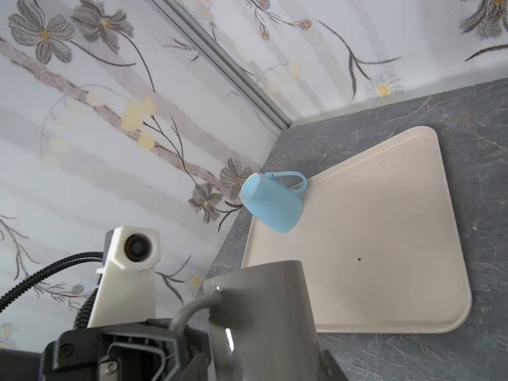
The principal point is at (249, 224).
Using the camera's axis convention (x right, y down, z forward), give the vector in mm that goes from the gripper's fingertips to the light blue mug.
(24, -78, 378)
